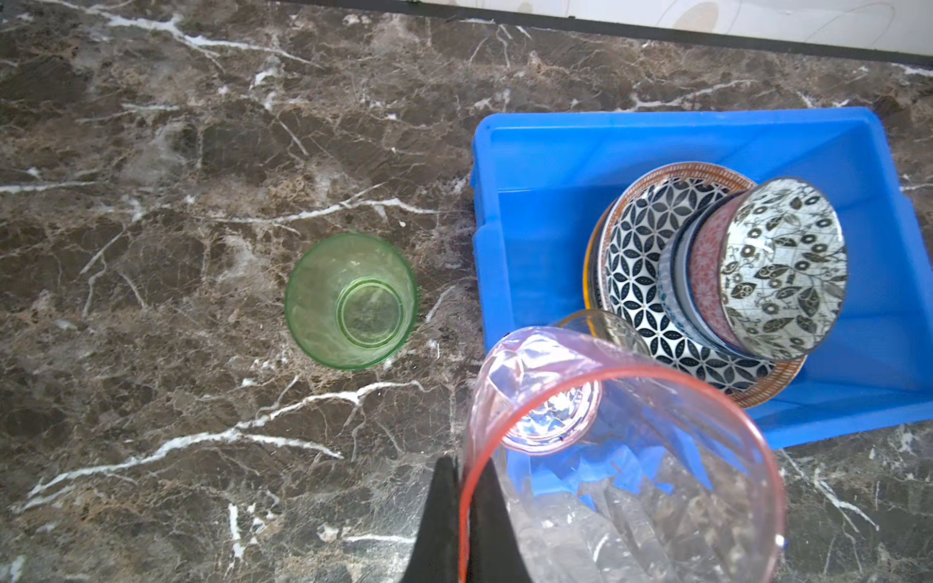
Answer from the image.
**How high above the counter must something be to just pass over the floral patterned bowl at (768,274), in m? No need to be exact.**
0.13m

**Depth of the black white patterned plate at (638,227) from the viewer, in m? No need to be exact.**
0.31m

